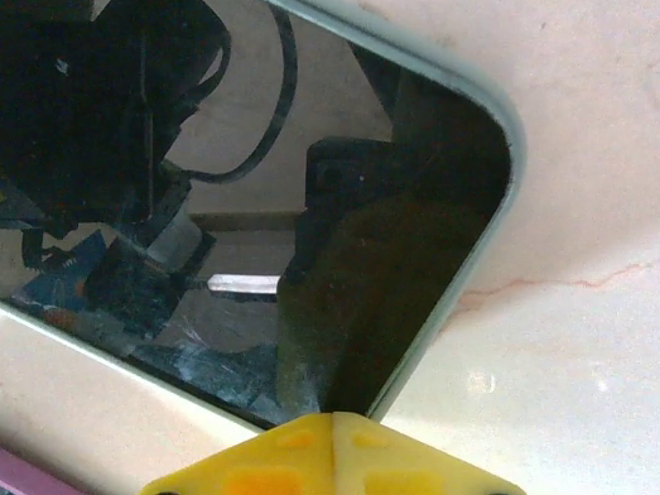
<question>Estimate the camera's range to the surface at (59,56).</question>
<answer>84 millimeters</answer>
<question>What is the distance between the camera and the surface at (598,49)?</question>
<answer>72 millimeters</answer>
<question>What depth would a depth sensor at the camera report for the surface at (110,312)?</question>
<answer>99 millimeters</answer>
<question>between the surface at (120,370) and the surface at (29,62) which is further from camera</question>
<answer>the surface at (120,370)</answer>
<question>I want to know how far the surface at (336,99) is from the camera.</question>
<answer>79 millimeters</answer>
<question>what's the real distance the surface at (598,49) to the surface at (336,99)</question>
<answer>39 millimeters</answer>
